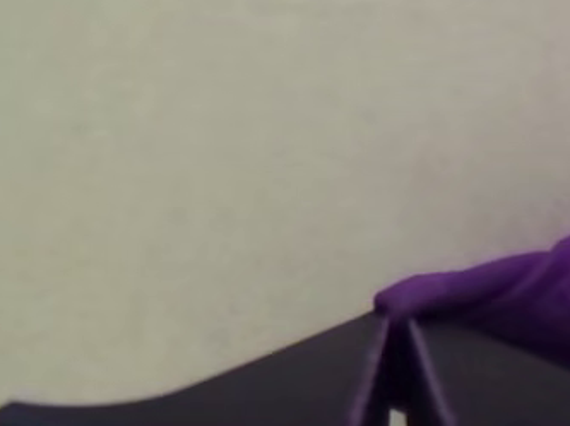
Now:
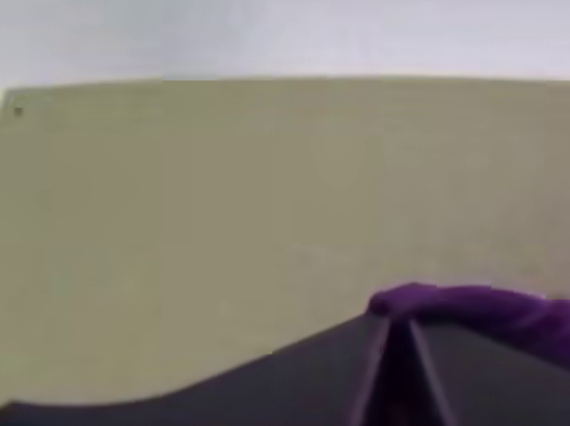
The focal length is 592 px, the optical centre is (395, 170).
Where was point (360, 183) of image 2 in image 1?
out of view
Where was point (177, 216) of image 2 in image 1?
[91, 12]
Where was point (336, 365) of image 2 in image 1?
on the gripper
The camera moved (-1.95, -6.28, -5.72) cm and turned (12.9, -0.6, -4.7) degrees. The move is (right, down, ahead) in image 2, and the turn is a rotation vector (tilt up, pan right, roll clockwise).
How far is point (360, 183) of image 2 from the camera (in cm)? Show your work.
In image 1: out of view, so can't triangulate
Depth by eye ≈ 37.9 cm
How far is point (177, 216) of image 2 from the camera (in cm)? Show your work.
In image 1: (91, 12)
Lens distortion: too large to triangulate
Depth by eye ≈ 35.7 cm
